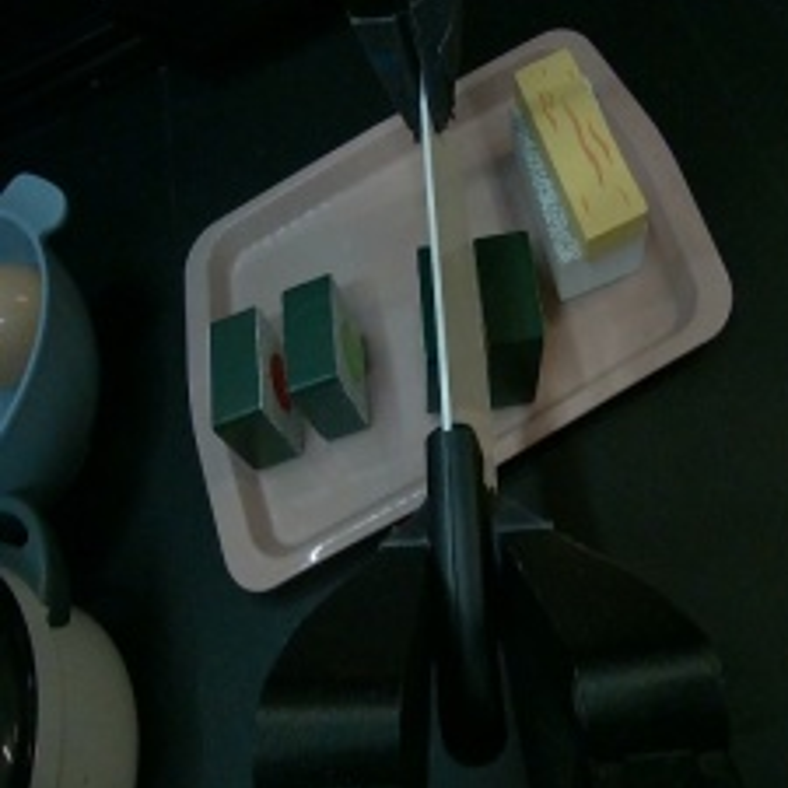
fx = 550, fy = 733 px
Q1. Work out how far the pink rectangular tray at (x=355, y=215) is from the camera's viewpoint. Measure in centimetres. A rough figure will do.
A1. The depth is 32 cm.

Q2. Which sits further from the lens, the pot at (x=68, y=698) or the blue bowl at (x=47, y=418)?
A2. That would be the blue bowl.

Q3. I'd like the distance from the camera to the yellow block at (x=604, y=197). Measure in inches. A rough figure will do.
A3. 10 in or so.

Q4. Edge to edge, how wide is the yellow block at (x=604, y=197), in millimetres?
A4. roughly 31 mm

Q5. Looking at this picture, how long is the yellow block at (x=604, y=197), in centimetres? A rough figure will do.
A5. Roughly 9 cm at its longest.

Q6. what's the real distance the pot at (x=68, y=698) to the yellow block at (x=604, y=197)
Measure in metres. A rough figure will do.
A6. Straight line: 0.27 m.

